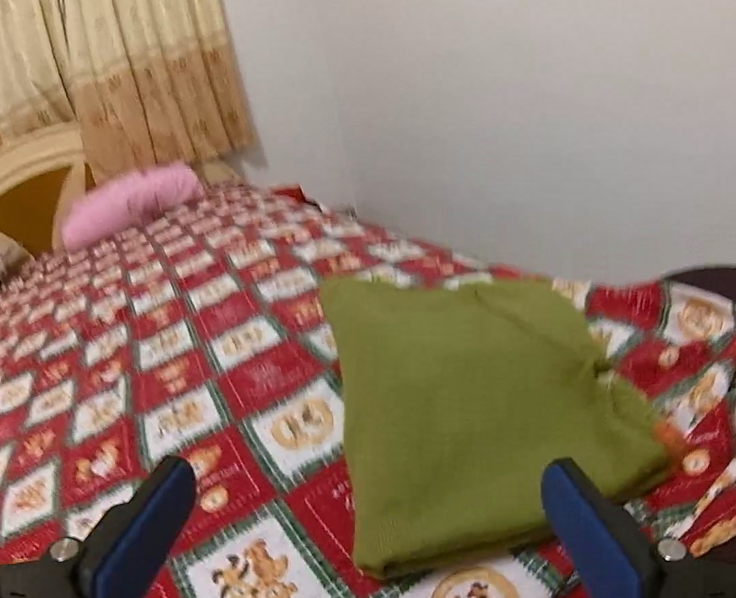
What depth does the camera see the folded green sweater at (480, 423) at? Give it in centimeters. 23.1cm
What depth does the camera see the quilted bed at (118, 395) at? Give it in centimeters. 38.8cm
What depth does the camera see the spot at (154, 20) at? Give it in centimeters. 139.8cm
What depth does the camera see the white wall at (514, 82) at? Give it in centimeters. 117.8cm
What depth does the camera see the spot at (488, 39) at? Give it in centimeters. 116.3cm
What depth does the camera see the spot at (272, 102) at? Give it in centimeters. 190.8cm
